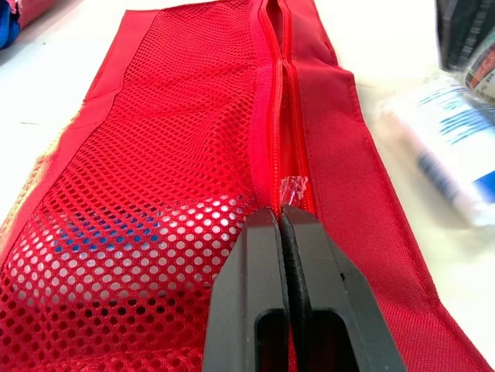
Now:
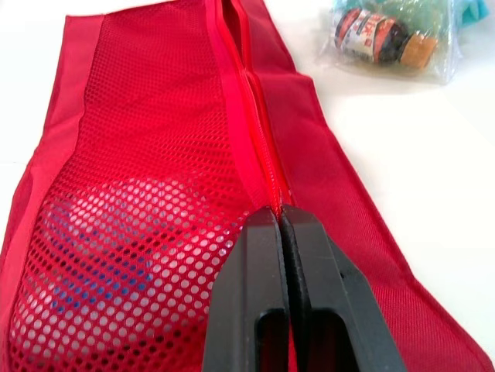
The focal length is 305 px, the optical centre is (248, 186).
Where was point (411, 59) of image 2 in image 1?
out of view
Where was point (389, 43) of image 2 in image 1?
out of view
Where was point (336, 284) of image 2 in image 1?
on the gripper
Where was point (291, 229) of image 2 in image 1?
on the gripper
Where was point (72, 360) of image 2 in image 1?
on the gripper
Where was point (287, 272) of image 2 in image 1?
on the gripper
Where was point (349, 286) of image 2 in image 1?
on the gripper
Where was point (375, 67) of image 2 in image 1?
out of view
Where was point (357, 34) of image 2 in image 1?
out of view
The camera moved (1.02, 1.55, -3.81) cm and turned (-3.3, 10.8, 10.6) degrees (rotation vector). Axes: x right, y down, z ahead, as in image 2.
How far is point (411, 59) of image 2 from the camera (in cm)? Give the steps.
Same point in image 1: out of view, so can't triangulate
Estimated depth ≈ 18.6 cm
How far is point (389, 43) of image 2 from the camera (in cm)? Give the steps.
Same point in image 1: out of view, so can't triangulate
Estimated depth ≈ 18.6 cm
